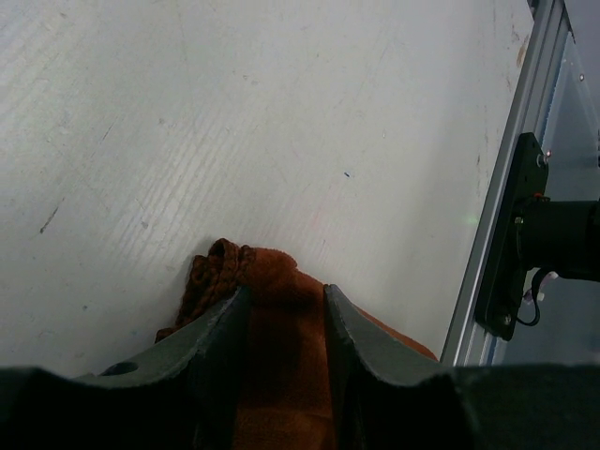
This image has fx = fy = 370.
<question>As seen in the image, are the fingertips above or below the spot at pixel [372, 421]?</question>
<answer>Above.</answer>
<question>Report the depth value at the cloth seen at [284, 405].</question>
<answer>About 162 mm.</answer>
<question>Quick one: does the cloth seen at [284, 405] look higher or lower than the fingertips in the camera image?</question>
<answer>Lower.</answer>
